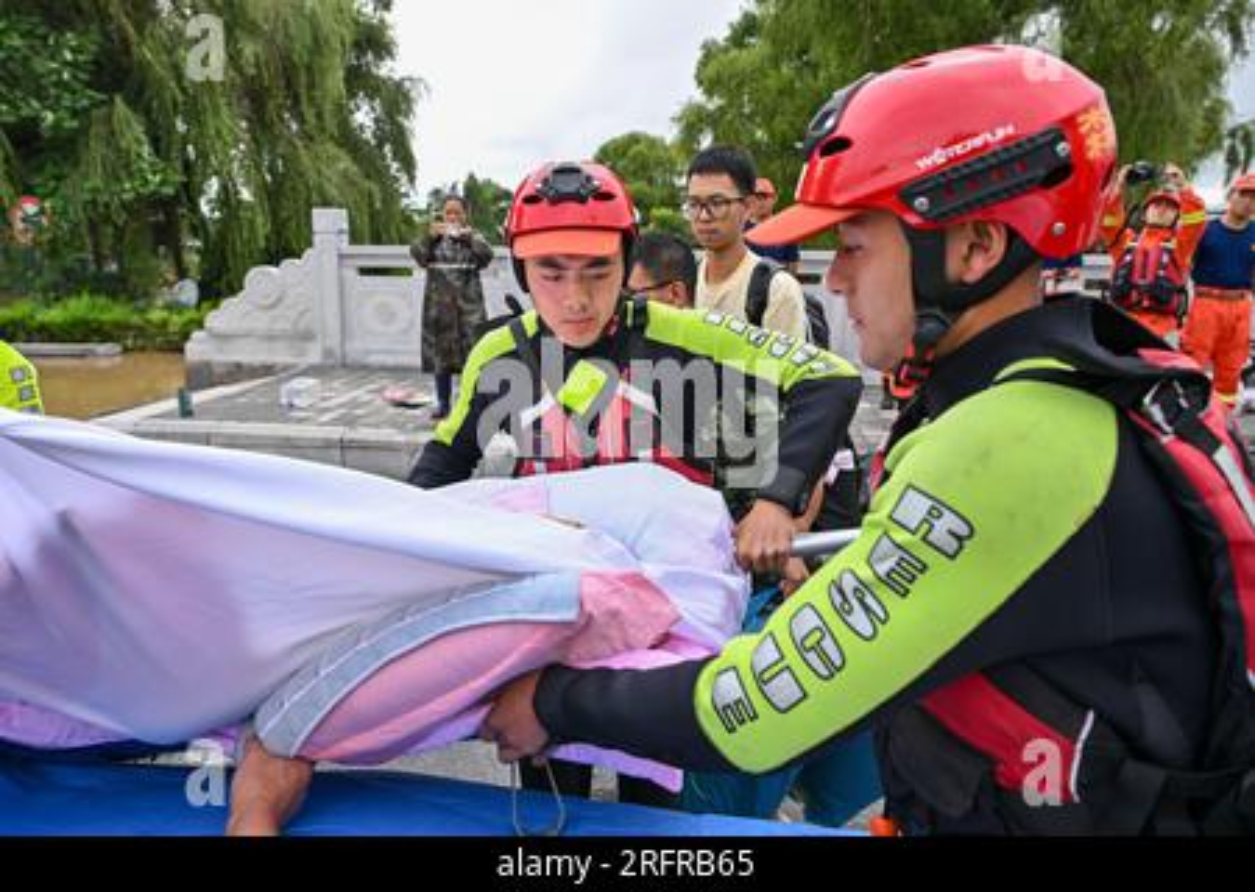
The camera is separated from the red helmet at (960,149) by 118.5 centimetres.
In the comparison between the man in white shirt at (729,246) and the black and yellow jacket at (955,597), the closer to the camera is the black and yellow jacket.
